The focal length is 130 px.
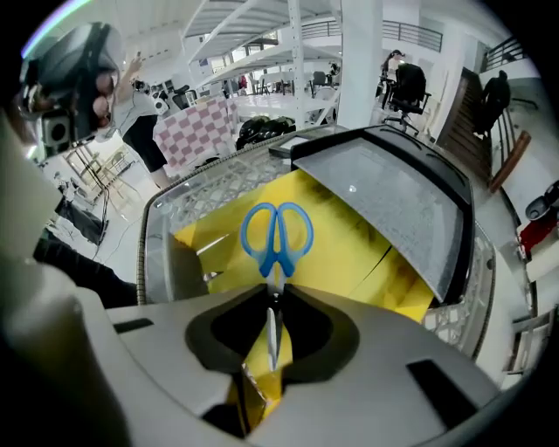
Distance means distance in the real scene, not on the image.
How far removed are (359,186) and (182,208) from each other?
29.7cm

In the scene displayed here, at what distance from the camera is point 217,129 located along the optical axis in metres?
0.949

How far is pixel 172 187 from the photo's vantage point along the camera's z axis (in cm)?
25.9

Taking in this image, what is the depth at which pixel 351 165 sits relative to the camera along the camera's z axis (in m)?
0.133

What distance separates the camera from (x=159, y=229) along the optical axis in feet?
0.686

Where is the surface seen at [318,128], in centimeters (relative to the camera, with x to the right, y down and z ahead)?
(12.3, -29.2, 36.3)

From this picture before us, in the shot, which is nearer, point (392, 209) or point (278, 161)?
point (392, 209)

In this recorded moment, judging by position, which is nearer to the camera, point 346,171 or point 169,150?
point 346,171

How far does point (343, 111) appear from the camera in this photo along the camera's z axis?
838mm

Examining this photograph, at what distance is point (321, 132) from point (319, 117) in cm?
87.7

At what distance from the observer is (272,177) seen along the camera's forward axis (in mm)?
254

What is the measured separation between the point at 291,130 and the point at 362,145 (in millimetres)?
1133

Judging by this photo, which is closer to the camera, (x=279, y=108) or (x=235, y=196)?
(x=235, y=196)

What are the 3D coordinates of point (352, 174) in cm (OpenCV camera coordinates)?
(7.7, -4.9, 12.6)

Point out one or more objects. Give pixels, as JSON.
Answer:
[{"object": "scissors", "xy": [277, 230]}]

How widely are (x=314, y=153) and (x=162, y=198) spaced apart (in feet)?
1.092

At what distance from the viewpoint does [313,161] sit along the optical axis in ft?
0.464

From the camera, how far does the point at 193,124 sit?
2.611 ft
